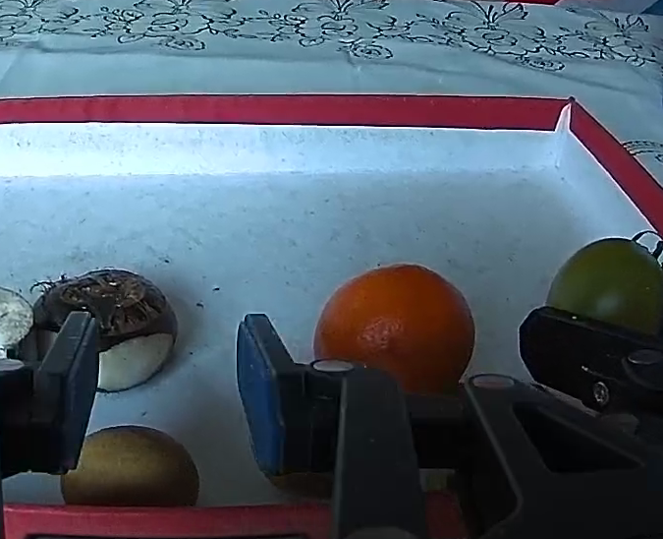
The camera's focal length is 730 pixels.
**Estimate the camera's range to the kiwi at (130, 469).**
The kiwi at (130, 469) sits about 15.5 centimeters away.

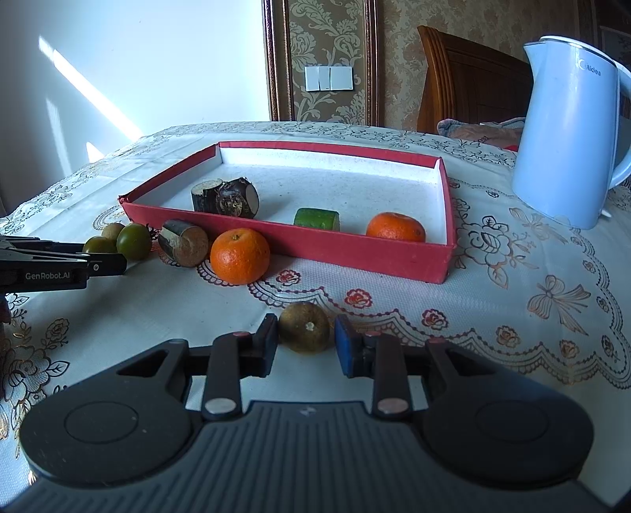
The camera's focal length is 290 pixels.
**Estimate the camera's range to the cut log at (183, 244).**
The cut log at (183, 244) sits about 21.1 centimeters away.

